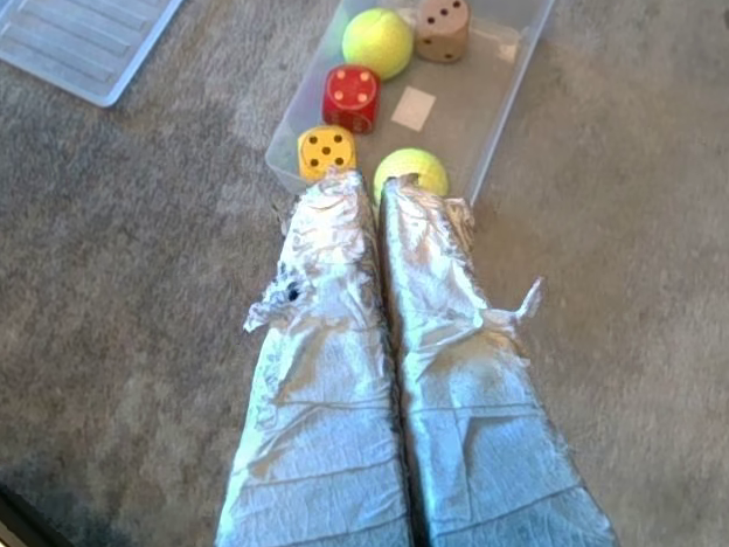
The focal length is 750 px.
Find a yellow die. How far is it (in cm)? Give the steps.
Location: (324, 146)
Opposite edges: (298, 156), (355, 148)
Size in the image = √((355 - 298)² + (156 - 148)²) = 58 px
True size ≈ 5.2 cm
Depth = focal length · true size / size in the image = 750 · 5.2 / 58 = 67.2 cm
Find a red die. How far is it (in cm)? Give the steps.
Location: (349, 97)
Opposite edges: (346, 128), (356, 65)
Size in the image = √((356 - 346)² + (128 - 65)²) = 64 px
True size ≈ 5.8 cm
Depth = focal length · true size / size in the image = 750 · 5.8 / 64 = 68.0 cm
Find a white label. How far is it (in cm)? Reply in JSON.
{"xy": [412, 111], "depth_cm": 74.0}
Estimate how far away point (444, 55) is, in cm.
73.4
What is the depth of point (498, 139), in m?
0.731
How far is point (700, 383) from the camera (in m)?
0.659
